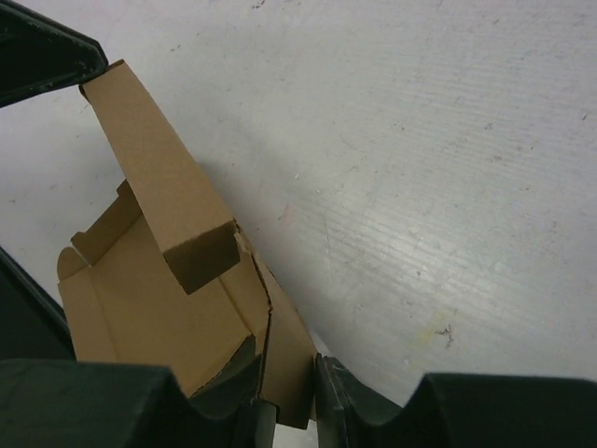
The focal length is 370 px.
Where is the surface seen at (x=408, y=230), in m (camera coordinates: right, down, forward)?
(0.053, 0.003, 0.173)

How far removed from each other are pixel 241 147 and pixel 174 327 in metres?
0.114

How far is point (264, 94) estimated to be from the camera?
240mm

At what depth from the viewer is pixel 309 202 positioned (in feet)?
0.657

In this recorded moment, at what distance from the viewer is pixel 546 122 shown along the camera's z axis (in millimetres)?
163

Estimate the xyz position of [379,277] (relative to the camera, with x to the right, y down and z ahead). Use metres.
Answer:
(0.039, 0.026, 0.171)

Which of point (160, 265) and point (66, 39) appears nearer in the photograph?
point (66, 39)

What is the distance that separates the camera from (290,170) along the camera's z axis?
212 millimetres

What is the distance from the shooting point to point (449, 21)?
0.200 m

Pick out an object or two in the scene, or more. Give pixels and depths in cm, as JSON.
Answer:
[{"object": "cardboard panel", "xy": [284, 344], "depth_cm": 11.2}]

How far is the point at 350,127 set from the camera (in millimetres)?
205

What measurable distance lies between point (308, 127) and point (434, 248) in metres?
0.102

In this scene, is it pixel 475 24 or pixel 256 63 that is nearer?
pixel 475 24

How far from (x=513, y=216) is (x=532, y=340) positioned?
0.167 feet

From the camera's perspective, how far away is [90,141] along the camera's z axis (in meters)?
0.304

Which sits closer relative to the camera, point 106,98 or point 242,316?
point 106,98

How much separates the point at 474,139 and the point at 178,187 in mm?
137

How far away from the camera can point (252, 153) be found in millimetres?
228
